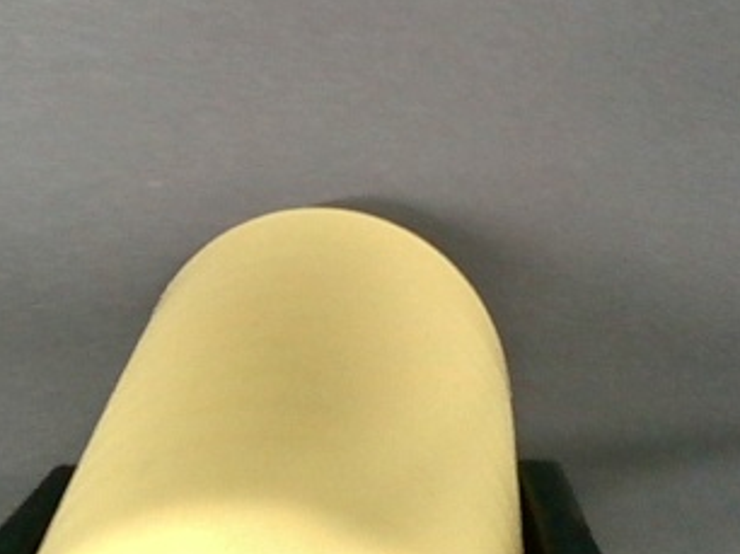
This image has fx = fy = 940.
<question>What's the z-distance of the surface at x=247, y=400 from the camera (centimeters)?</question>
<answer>13 centimeters, roughly.</answer>
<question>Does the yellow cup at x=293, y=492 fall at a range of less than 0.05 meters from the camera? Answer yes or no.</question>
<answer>No.</answer>
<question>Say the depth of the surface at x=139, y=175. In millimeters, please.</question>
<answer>About 172 millimeters.</answer>
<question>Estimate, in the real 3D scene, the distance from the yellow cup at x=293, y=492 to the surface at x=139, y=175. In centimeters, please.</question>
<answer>They're about 8 centimeters apart.</answer>
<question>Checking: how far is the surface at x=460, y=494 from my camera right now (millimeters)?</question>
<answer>Looks like 127 millimeters.</answer>
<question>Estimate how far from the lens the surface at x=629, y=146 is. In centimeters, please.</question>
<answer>Roughly 17 centimeters from the viewpoint.</answer>
